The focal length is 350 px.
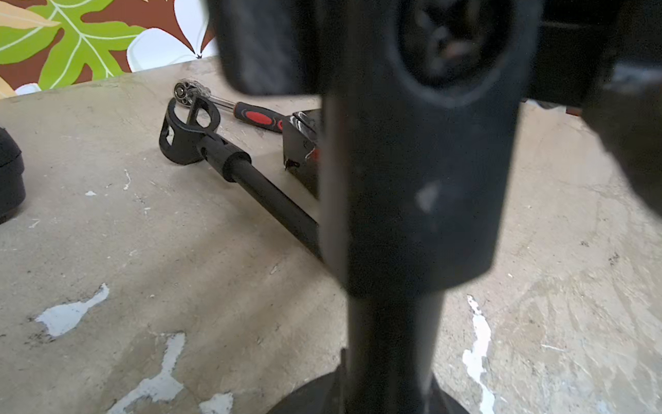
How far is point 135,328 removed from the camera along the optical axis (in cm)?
19.6

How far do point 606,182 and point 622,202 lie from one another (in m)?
0.033

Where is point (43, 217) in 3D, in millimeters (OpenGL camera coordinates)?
(-187, -5, -265)

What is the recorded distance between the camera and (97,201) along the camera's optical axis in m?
0.279

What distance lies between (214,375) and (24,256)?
0.146 m

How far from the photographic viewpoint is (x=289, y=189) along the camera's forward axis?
295mm

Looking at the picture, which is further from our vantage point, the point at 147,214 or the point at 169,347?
the point at 147,214

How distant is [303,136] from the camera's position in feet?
0.897

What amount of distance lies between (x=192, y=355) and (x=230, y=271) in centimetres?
5.2

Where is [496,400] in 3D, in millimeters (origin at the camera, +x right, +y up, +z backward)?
(80, -87, -159)

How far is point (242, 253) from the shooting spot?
0.237 m

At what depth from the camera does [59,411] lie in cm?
16.6

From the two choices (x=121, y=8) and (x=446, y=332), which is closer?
(x=446, y=332)

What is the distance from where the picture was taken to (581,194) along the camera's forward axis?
0.983ft

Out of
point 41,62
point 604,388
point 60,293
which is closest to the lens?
point 604,388

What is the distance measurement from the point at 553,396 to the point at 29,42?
0.607 meters

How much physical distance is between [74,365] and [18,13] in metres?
0.442

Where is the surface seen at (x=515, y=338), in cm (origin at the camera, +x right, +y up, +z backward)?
(10.5, -6.9, -18.4)

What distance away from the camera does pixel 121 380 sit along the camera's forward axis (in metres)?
0.175

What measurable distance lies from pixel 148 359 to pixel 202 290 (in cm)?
4.1

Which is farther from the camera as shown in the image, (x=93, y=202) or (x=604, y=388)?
(x=93, y=202)

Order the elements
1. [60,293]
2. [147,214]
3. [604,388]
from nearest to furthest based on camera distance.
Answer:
1. [604,388]
2. [60,293]
3. [147,214]

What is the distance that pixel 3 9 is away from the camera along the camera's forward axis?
1.413ft
